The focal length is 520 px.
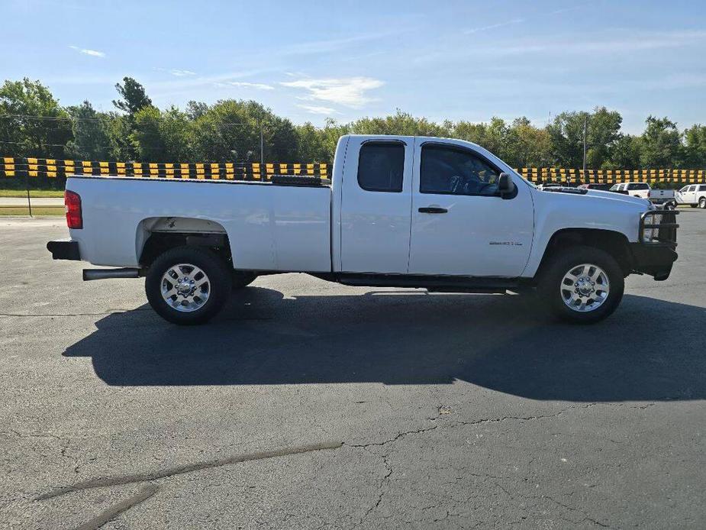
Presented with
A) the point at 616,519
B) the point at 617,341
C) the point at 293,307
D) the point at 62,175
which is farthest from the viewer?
the point at 62,175

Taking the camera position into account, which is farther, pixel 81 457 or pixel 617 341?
pixel 617 341

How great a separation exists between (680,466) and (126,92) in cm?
8926

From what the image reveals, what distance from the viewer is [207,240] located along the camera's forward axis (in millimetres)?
6074

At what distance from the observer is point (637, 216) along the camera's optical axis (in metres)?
6.01

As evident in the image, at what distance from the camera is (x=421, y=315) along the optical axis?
21.9 feet

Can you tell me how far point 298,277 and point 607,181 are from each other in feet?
147

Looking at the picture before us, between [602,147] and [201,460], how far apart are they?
84.6 metres

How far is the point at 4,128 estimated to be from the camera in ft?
219

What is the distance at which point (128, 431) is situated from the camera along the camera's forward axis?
3582 mm

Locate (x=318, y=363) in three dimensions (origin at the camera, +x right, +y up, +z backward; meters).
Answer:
(-0.32, -0.92, -4.89)

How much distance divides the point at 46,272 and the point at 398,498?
29.1ft

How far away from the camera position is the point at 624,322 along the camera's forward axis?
6320 millimetres

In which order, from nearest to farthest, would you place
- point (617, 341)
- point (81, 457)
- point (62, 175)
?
point (81, 457) < point (617, 341) < point (62, 175)

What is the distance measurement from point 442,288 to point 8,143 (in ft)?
238

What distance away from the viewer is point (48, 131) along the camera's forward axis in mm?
68250

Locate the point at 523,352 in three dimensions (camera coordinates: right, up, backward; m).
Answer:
(1.69, -0.87, -5.21)

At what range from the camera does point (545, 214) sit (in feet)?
19.5

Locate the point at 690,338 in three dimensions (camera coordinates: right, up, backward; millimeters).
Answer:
(3646, -796, -5672)

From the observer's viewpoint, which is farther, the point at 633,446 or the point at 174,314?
the point at 174,314

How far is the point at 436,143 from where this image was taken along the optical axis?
6.06m

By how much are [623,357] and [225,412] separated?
3.77 m

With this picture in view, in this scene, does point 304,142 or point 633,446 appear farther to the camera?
point 304,142
